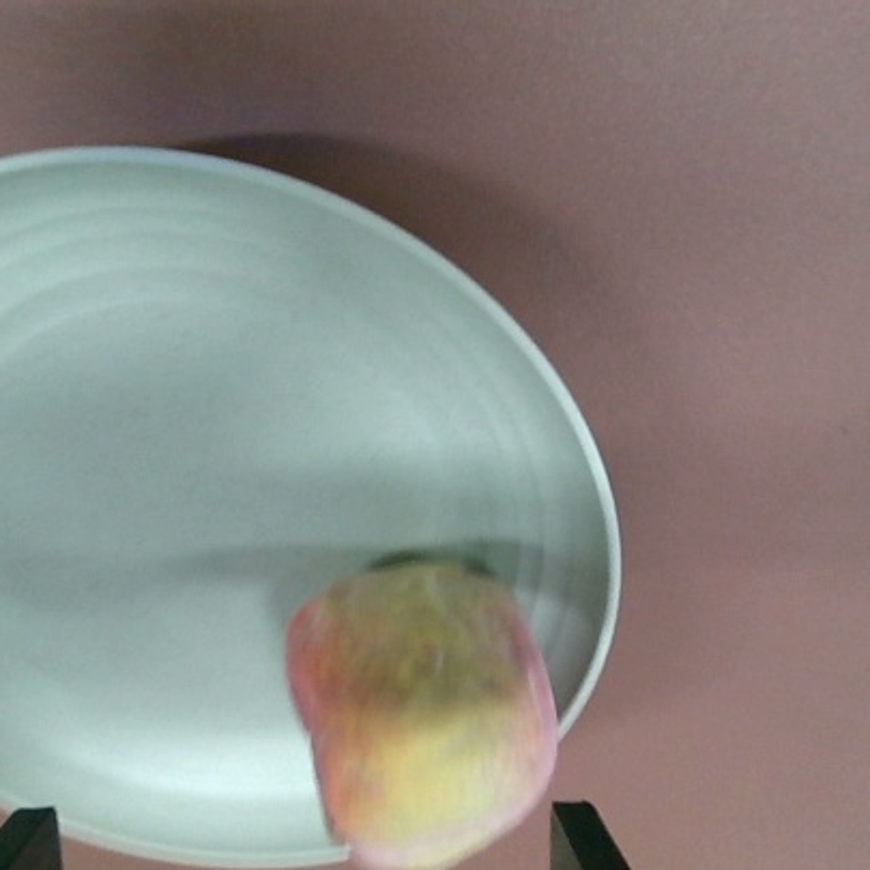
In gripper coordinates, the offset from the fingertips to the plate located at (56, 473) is 7 cm left, 6 cm up and 7 cm forward.
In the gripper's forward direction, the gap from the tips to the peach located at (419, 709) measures 3 cm.
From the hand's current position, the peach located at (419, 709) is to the right.
